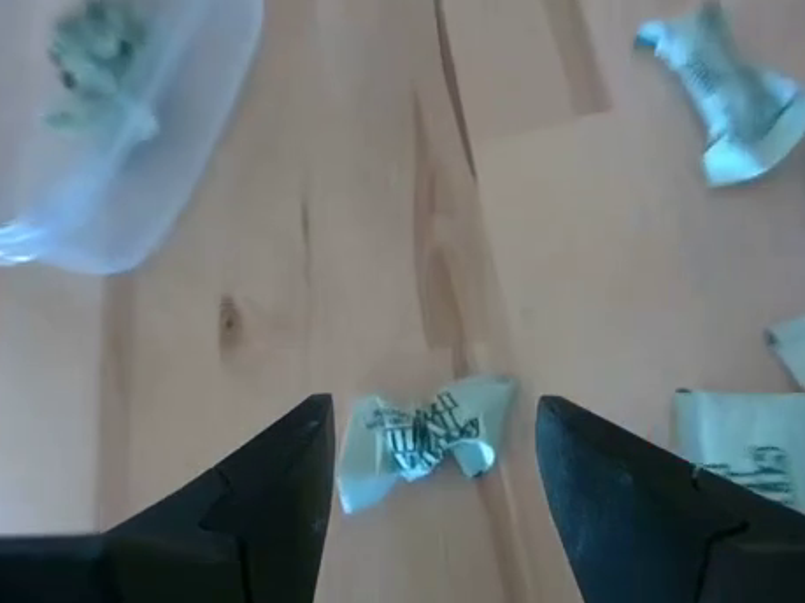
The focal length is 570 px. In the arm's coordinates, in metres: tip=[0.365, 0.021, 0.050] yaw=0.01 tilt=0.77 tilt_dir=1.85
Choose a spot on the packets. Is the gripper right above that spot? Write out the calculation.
Packets: at (416, 444)
Where the gripper would land: (463, 450)
Gap right in the picture ≈ -0.011 m
Gap up in the picture ≈ 0.002 m
Picture right, in the arm's axes = (cos(yaw), sin(yaw)) = (cos(0.01), sin(0.01)) = (1.000, 0.010)
Picture up, in the arm's axes = (-sin(yaw), cos(yaw)) = (-0.010, 1.000)
Move = gap right × picture right + gap up × picture up = -0.011 × (1.000, 0.010) + 0.002 × (-0.010, 1.000) = (-0.011, 0.002) m
Goal = tip + move = (0.365, 0.021) + (-0.011, 0.002) = (0.354, 0.023) m
Length of the move = √((-0.011)² + 0.002²) = 0.011 m
Lined up (within 0.02 m)? 0.011 < 0.02, so yes
